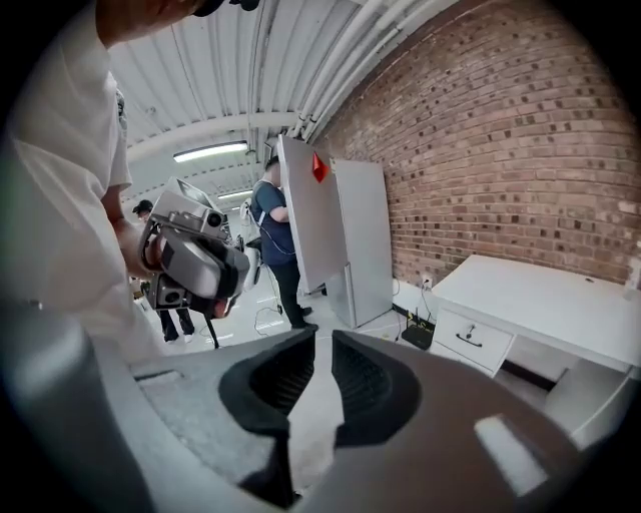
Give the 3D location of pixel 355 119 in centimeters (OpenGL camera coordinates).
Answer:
(39.8, 156.2, -138.1)

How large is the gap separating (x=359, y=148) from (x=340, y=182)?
826 millimetres

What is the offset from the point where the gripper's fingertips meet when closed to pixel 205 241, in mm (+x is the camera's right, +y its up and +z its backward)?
(-124, 68, -42)

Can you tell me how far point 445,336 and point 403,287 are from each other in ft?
3.181

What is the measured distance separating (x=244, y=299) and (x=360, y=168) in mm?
2571

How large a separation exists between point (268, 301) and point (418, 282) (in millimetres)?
2051

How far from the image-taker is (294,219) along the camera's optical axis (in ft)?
2.406

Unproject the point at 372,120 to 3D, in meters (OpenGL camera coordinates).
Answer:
(0.522, 1.361, -1.191)

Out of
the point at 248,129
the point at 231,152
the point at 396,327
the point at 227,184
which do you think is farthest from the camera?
the point at 227,184

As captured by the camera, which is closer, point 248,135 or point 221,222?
point 221,222

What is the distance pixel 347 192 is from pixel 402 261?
2.810 feet

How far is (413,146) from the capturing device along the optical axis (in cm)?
94.3

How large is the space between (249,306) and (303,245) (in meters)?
1.916

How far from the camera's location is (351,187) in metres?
1.136

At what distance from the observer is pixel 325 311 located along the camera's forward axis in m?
1.806

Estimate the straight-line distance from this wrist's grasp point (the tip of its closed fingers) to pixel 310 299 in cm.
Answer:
214.6

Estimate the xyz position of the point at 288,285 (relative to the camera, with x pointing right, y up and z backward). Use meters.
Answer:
(-0.294, -0.282, -1.368)

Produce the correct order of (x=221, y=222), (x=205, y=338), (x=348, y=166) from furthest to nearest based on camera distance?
1. (x=205, y=338)
2. (x=348, y=166)
3. (x=221, y=222)

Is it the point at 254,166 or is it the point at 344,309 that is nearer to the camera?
the point at 344,309

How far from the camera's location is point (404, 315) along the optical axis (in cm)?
142.8

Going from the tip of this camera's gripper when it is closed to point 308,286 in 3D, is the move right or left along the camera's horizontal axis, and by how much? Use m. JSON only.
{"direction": "left", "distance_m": 0.057}

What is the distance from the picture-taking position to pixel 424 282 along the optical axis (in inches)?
47.13

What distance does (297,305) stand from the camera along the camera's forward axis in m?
1.504

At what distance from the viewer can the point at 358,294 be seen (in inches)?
52.32

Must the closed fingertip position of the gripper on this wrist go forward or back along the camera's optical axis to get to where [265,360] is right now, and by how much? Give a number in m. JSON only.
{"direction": "back", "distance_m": 0.043}

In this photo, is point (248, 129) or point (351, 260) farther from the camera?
point (248, 129)

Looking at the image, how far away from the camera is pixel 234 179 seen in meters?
4.059
